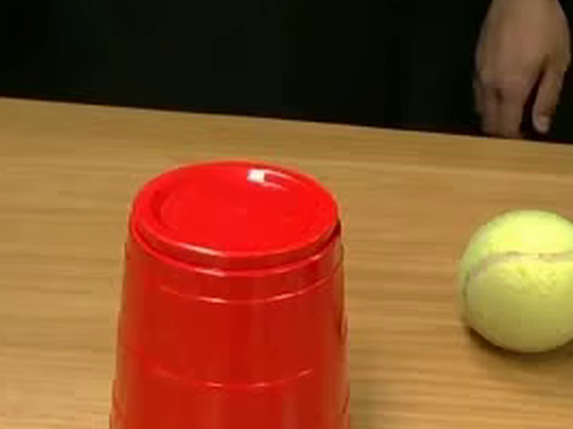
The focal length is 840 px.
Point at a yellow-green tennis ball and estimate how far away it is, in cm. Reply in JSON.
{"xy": [533, 267], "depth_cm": 35.5}
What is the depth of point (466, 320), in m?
0.408
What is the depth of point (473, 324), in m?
0.386
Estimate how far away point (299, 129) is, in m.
0.606
